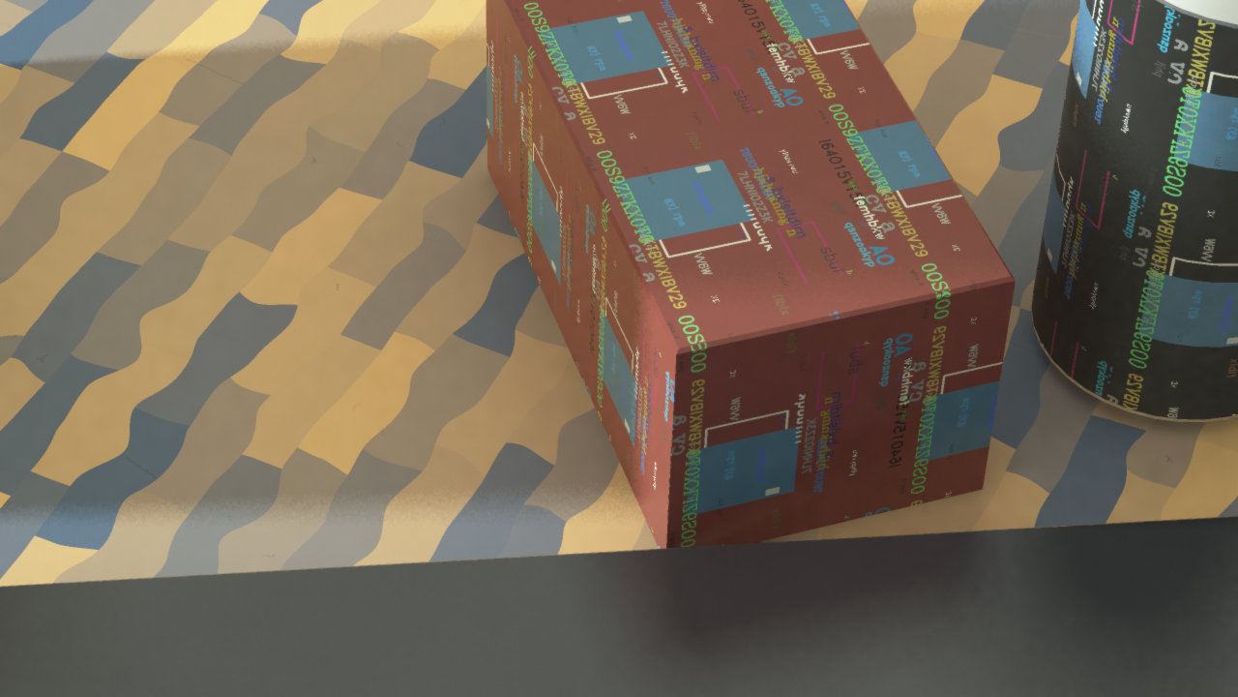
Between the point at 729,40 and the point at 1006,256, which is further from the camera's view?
the point at 1006,256

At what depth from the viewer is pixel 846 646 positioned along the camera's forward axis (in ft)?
2.09

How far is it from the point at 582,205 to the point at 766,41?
6.0cm

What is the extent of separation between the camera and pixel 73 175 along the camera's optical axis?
2.471 ft

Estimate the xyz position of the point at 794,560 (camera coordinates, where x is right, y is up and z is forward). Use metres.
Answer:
(0.037, -0.045, 0.653)

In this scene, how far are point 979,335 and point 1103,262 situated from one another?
0.04 meters

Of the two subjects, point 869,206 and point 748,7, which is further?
point 748,7

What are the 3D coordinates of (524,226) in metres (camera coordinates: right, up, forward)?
(-0.022, 0.029, 0.730)

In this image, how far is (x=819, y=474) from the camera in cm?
66.2

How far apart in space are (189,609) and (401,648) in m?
0.05

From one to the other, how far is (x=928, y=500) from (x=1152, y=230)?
3.06 inches

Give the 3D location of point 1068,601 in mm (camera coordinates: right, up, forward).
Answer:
(95, -53, 647)

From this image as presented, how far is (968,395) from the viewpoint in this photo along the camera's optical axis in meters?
0.66

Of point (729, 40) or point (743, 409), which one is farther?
point (729, 40)

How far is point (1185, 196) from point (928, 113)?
13.6cm

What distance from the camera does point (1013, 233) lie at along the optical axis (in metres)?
0.75

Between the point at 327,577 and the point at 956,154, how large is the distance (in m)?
0.21

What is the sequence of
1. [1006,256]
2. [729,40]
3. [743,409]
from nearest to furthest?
[743,409] → [729,40] → [1006,256]

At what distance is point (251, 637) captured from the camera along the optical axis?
2.081 ft

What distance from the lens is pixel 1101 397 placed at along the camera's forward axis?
2.296 ft

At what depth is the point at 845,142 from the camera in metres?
0.67

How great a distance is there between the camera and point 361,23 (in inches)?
31.42

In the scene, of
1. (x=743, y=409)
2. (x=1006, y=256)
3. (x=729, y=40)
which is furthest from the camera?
(x=1006, y=256)
